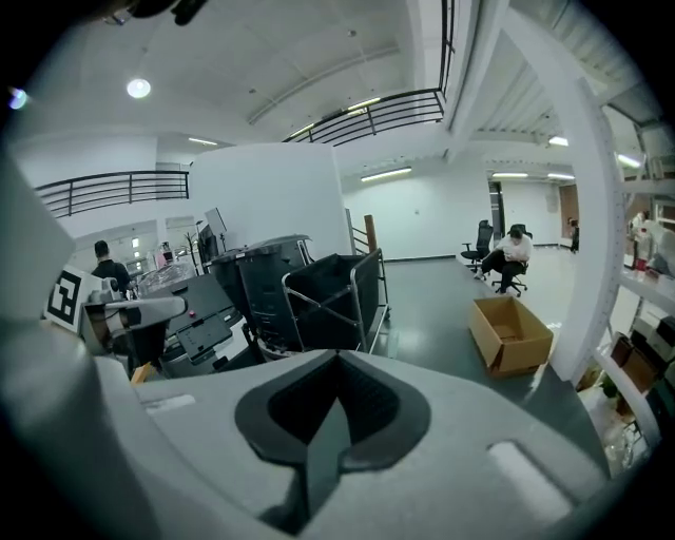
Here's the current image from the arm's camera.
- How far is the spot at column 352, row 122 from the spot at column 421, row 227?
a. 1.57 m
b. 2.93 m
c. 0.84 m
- b
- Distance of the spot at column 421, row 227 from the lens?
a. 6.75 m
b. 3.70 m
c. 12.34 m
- b
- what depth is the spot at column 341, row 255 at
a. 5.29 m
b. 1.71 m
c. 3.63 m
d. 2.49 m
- b
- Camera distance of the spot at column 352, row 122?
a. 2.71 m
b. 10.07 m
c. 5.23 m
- a
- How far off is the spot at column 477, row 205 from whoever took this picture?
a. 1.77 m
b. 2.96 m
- b
